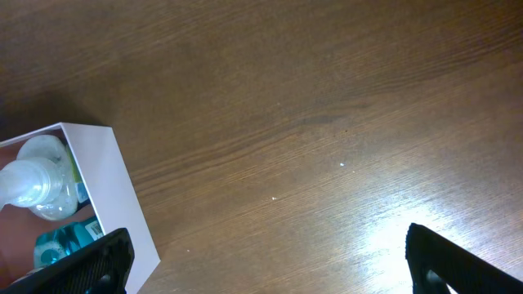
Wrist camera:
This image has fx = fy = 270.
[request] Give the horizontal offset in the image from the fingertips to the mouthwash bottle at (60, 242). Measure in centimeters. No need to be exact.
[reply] left: 18
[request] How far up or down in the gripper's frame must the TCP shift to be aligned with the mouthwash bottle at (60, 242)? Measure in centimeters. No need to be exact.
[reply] down: 10
